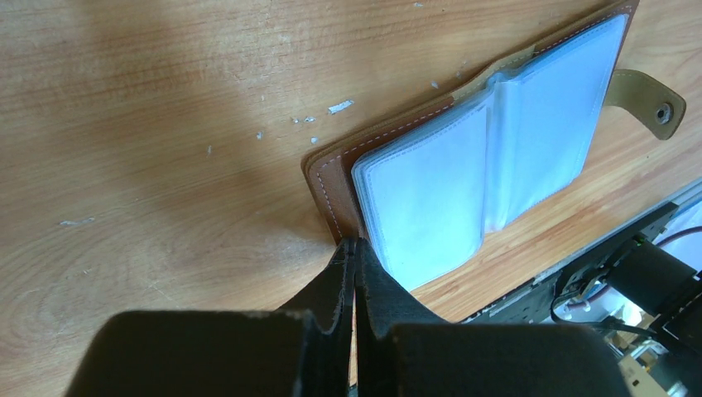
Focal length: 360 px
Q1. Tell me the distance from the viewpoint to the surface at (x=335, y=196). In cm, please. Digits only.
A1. 12.9

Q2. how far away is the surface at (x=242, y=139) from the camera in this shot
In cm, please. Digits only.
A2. 10.3

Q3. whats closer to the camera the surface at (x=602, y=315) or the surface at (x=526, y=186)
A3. surface at (x=526, y=186)

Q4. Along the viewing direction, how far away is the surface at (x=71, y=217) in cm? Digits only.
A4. 9.1

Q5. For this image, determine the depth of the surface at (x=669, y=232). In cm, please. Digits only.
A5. 46.6

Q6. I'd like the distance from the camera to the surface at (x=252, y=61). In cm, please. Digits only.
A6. 9.1

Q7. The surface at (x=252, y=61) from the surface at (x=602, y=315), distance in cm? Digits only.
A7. 53.3

